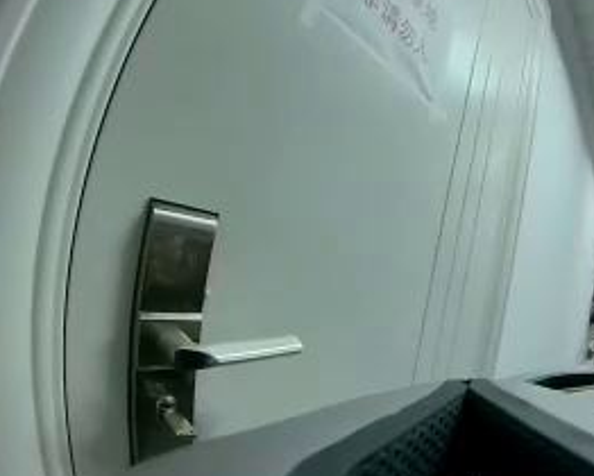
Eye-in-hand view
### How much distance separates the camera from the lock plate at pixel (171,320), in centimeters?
roughly 36.4 cm

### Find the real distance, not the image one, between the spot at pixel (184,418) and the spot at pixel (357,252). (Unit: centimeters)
roughly 31.0 cm

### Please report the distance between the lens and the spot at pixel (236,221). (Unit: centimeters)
roughly 40.5 cm

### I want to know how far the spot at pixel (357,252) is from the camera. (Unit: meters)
roughly 0.522 m

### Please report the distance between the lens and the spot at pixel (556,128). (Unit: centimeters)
roughly 115.2 cm

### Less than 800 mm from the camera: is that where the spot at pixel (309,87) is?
yep

